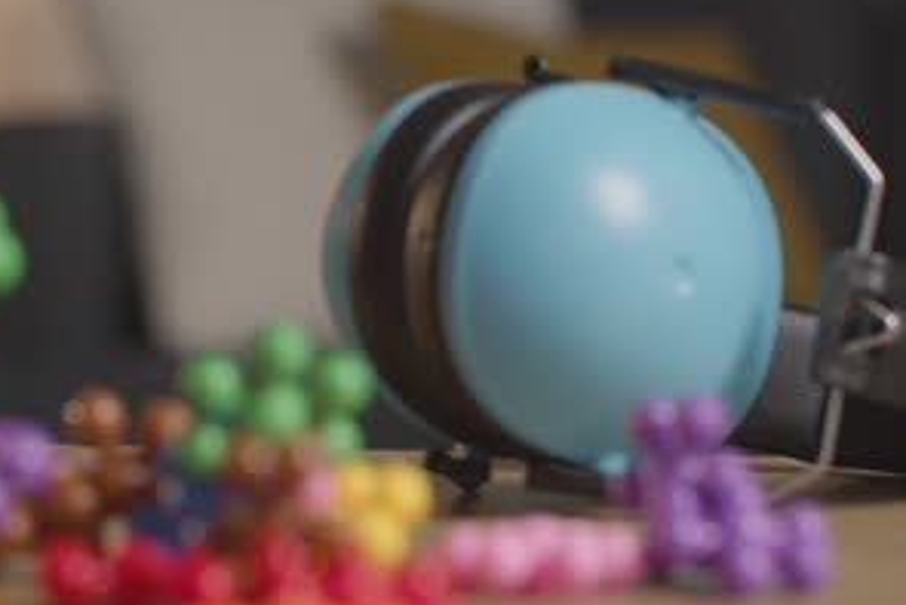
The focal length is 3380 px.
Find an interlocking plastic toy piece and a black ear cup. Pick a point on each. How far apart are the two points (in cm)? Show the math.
Interlocking plastic toy piece: at (238, 581), depth ≈ 61.0 cm
Black ear cup: at (413, 259), depth ≈ 76.6 cm
Gap in the image plane ≈ 7.6 cm
Depth gap = 76.6 - 61.0 = 15.6 cm
Distance = √(gap in the image plane² + depth gap²) = √(7.6² + 15.6²) = 17.4 cm
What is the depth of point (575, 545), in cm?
68.6
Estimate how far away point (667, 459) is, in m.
0.703
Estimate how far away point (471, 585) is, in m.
0.681
